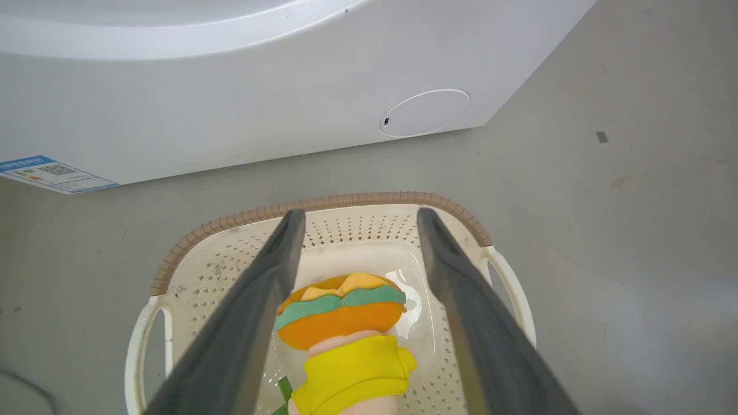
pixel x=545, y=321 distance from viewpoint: 15.1 in
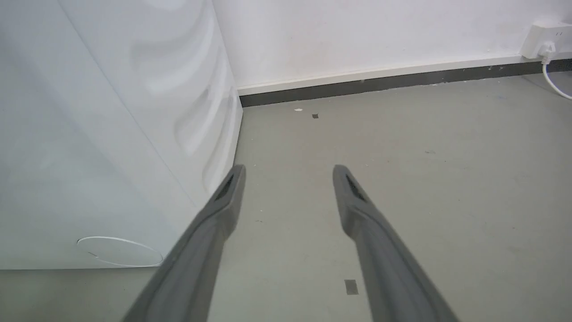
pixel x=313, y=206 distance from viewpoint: 17.4 in
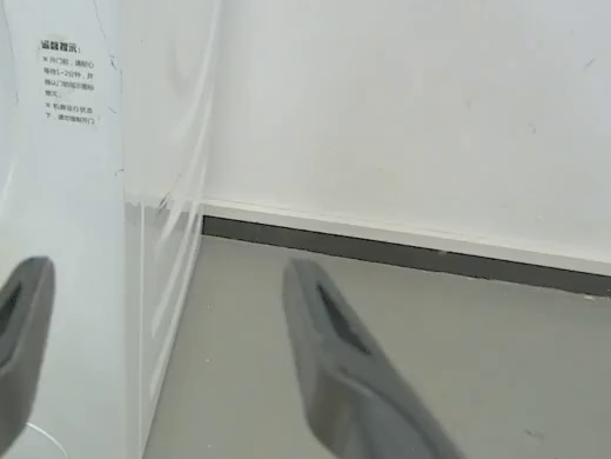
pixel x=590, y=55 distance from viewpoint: 32.8 in
